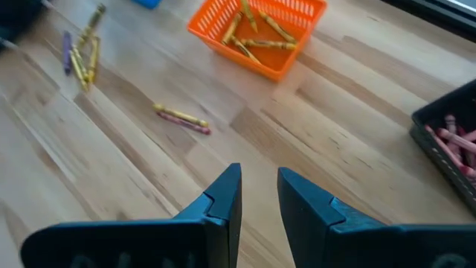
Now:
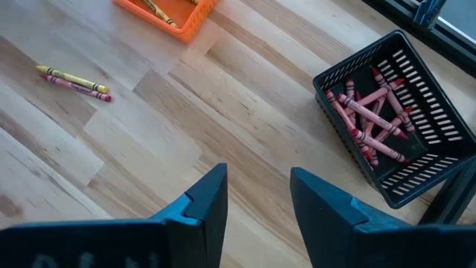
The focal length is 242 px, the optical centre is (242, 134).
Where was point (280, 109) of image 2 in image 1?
[371, 144]
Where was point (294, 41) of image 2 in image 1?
[383, 78]
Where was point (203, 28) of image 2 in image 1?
[292, 69]
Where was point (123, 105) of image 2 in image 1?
[220, 138]
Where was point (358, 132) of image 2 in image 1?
[469, 170]
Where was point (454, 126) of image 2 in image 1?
out of view
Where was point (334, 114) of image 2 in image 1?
[436, 149]
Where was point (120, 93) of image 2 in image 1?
[218, 127]
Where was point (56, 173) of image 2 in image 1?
[162, 195]
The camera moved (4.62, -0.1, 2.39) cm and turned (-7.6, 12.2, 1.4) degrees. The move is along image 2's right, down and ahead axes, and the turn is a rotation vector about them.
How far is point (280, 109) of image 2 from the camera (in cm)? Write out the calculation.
In image 1: (371, 144)
Lens distortion: small
Corrected for the turn = (371, 144) rotated by (7.6, -12.2, -1.4) degrees = (311, 110)
Shift in x = 311 - 280 = 31 px
Pixels from centre = 311 - 242 = 69 px
Depth = (focal length * move right - pixels from centre * move ahead) / shift = (242 * 4.62 - 69 * 2.39) / 31 = (1118.04 - 164.91) / 31 = 953.13 / 31 = 30.7 cm
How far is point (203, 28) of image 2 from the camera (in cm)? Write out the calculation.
In image 1: (292, 69)
Lens distortion: small
Corrected for the turn = (292, 69) rotated by (7.6, -12.2, -1.4) degrees = (239, 34)
Shift in x = 239 - 203 = 36 px
Pixels from centre = 239 - 242 = -3 px
Depth = (focal length * move right - pixels from centre * move ahead) / shift = (242 * 4.62 - (-3) * 2.39) / 36 = (1118.04 - (-7.17)) / 36 = 1125.21 / 36 = 31.3 cm
